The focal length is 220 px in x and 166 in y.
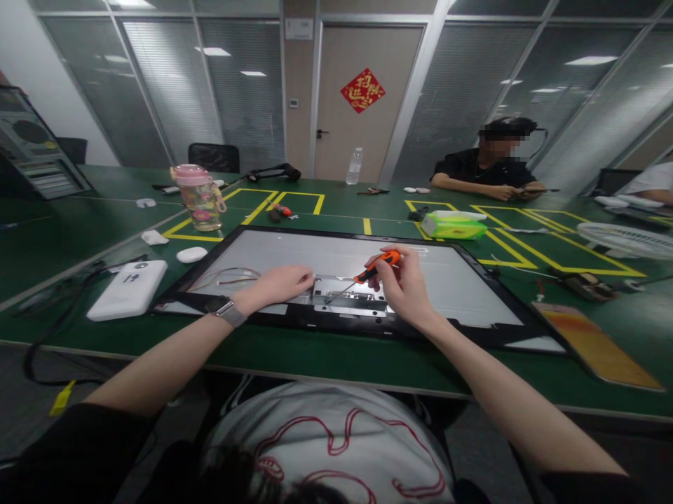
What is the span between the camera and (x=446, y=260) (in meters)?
0.544

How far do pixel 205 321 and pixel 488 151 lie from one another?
1789 mm

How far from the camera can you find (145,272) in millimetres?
366

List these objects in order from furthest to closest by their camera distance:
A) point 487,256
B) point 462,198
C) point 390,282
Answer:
point 462,198 → point 487,256 → point 390,282

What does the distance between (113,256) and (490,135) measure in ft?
5.957

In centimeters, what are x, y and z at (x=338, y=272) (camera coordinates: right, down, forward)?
(0.1, 5.2, 43.4)

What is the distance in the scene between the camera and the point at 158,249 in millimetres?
476

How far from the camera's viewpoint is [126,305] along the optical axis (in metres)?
0.304

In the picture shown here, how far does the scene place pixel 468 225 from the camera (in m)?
0.648

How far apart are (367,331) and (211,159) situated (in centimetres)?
201.4

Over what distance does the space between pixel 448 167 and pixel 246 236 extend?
1.558 meters

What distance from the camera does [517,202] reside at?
1.179 m

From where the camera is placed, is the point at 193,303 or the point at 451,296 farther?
the point at 451,296

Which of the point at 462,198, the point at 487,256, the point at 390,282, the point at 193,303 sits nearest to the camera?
the point at 390,282

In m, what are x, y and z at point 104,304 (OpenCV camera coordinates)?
(-0.350, 0.106, 0.295)

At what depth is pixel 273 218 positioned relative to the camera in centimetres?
67.1

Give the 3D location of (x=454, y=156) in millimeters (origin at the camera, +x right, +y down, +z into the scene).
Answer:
(748, -819, 1428)

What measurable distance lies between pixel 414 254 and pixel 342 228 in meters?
0.388

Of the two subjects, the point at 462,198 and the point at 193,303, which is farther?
the point at 462,198

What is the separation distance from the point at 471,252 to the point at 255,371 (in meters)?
0.587

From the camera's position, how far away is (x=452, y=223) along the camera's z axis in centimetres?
64.0

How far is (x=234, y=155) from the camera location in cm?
157.7
